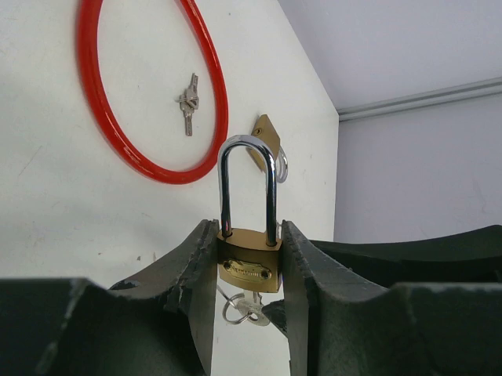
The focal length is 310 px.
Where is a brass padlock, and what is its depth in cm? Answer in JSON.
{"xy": [248, 252], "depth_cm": 13.1}
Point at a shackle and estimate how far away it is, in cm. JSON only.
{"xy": [243, 140], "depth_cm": 11.1}
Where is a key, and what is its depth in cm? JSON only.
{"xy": [249, 305], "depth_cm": 16.0}
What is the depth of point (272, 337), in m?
0.428
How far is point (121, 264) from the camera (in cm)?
23.8
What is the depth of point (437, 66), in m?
0.647
